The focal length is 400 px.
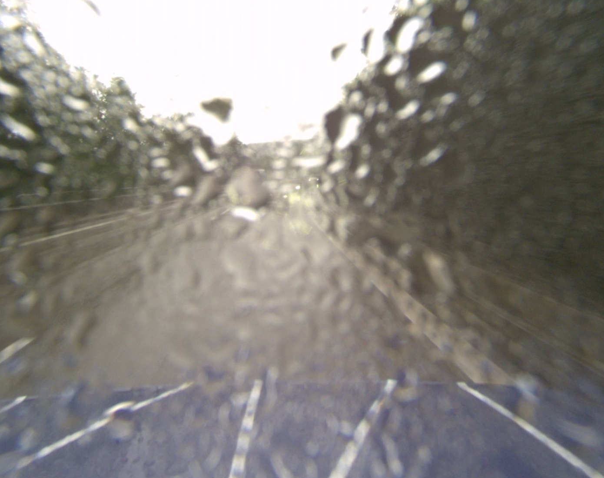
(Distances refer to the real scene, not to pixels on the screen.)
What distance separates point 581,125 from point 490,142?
1.76 m

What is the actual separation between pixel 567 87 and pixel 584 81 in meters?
0.27

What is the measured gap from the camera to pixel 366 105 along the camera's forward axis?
18.3 m

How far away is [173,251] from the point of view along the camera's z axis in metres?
9.22

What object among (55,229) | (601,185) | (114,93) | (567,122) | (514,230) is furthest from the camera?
(114,93)

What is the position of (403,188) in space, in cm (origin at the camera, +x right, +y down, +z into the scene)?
(242, -128, 1002)

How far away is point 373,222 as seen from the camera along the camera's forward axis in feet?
39.8

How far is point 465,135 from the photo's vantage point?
288 inches

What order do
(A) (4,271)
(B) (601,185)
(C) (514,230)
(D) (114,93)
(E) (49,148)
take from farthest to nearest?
1. (D) (114,93)
2. (E) (49,148)
3. (A) (4,271)
4. (C) (514,230)
5. (B) (601,185)

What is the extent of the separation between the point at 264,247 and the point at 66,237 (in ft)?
22.3

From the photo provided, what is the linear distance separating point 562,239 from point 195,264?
5.89 meters

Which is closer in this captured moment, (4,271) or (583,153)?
(583,153)

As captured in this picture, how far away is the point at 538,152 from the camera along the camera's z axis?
17.4 feet

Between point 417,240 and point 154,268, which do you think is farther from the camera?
point 417,240

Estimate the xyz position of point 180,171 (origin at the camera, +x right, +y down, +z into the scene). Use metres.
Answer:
(-15.47, -8.45, 47.60)

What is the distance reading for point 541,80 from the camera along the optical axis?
5.43 meters

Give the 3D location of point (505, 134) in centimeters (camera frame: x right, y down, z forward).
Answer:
(294, -156, 605)

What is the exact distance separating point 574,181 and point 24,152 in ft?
93.4

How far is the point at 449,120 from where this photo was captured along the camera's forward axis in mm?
8133

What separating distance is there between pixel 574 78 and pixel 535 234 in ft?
6.21

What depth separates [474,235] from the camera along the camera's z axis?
647 centimetres

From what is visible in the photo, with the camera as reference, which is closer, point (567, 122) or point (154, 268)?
point (567, 122)

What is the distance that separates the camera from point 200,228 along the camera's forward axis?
13.2 metres
